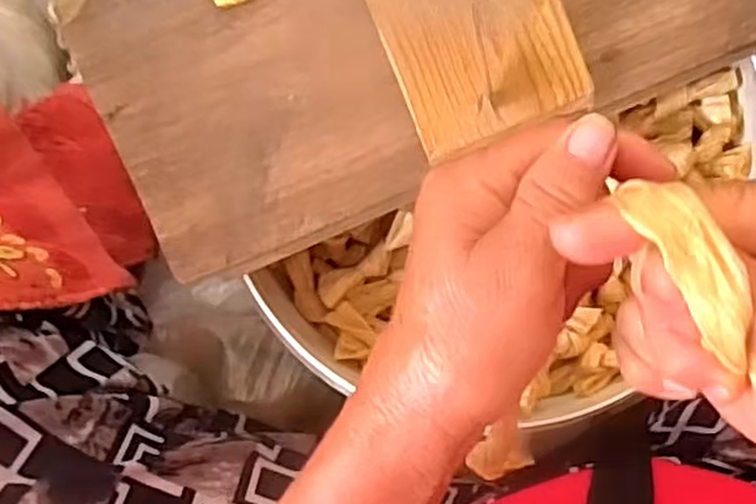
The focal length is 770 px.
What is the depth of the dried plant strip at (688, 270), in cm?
20.3
